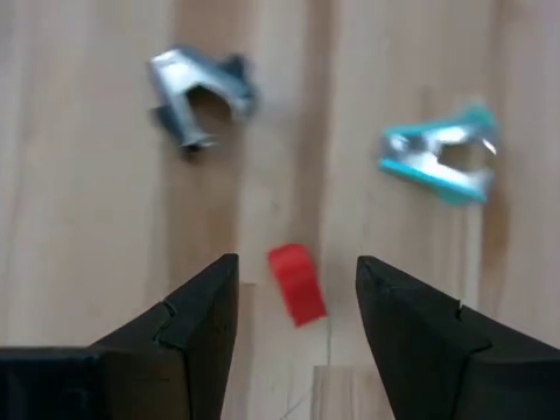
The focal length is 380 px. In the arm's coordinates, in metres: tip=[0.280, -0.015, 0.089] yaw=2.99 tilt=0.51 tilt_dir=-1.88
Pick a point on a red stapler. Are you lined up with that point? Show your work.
Red stapler: pixel (295, 284)
Where the gripper would land: (274, 277)
Error right in the picture ≈ 0.010 m
Error up in the picture ≈ -0.002 m
Picture right, in the arm's axes = (cos(yaw), sin(yaw)) = (cos(2.99), sin(2.99)) = (-0.989, 0.151)
Picture up, in the arm's axes = (-sin(yaw), cos(yaw)) = (-0.151, -0.989)
Move = error right * picture right + error up * picture up = 0.010 * (-0.989, 0.151) + (-0.002) * (-0.151, -0.989) = (-0.010, 0.003) m
New position = tip + move = (0.280, -0.015) + (-0.010, 0.003) = (0.270, -0.012) m
Length of the move = sqrt((-0.010)^2 + 0.003^2) = 0.010 m
Lined up (within 0.02 m)? 0.010 < 0.02, so yes
